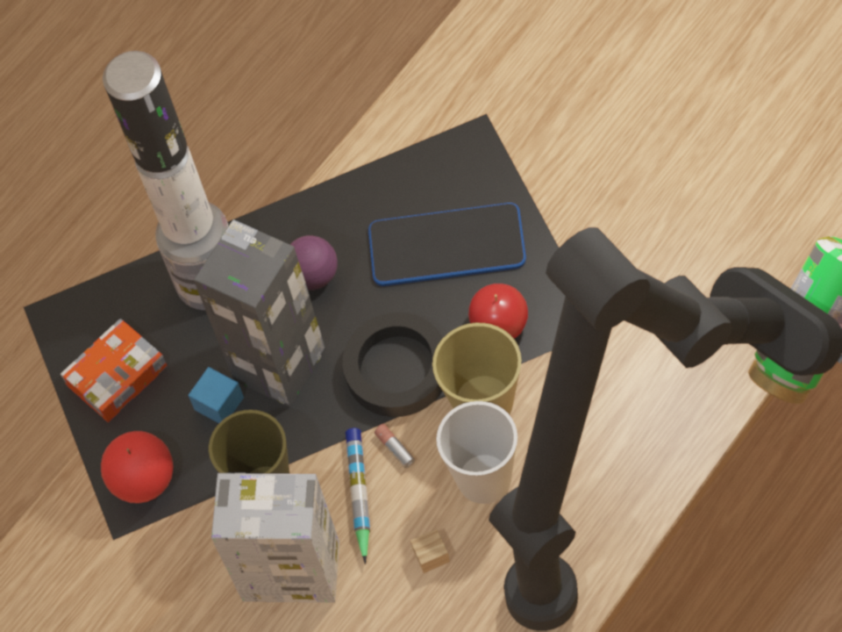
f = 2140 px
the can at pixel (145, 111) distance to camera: 1.94 m
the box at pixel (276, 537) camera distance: 1.93 m
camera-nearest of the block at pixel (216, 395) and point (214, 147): The block at pixel (216, 395)
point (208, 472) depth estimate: 2.15 m
